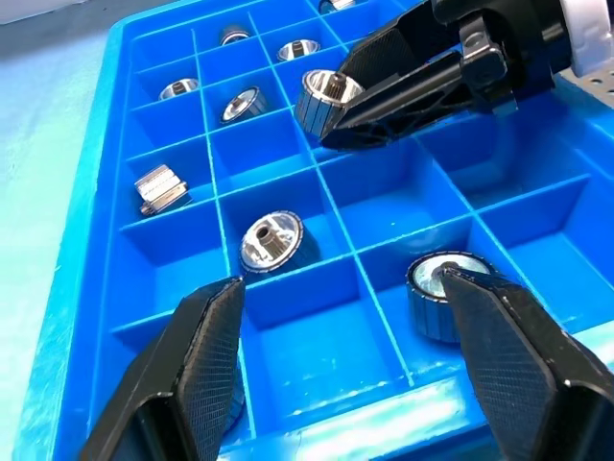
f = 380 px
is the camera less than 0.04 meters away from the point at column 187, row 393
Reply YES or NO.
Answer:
NO
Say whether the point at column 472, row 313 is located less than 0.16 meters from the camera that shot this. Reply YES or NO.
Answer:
YES
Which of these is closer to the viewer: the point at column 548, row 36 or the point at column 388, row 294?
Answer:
The point at column 548, row 36
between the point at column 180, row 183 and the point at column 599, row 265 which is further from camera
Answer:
The point at column 180, row 183
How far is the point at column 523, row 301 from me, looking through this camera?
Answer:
0.076 meters
